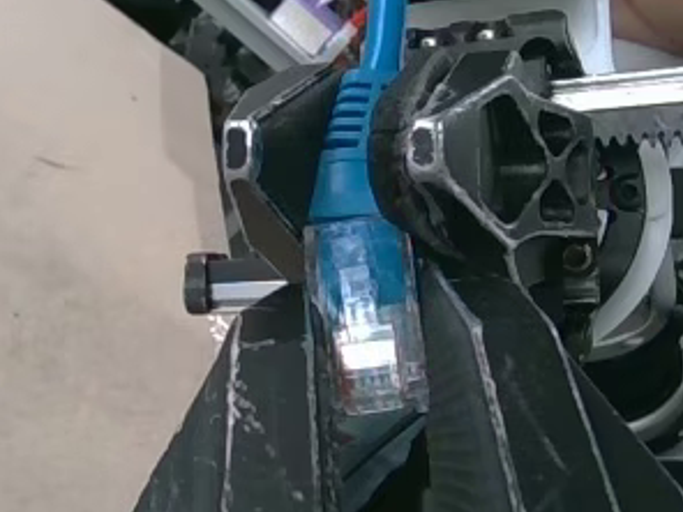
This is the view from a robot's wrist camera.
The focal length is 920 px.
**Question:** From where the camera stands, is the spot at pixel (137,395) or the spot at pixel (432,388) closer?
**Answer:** the spot at pixel (432,388)

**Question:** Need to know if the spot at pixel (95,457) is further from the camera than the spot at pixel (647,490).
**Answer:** yep

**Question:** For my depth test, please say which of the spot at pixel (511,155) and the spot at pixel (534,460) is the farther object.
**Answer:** the spot at pixel (511,155)

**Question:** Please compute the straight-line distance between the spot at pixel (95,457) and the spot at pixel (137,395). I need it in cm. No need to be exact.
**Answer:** approx. 4 cm

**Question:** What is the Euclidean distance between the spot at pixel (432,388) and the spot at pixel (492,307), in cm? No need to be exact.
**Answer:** approx. 1 cm

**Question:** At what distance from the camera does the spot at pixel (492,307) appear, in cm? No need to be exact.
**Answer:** approx. 8 cm

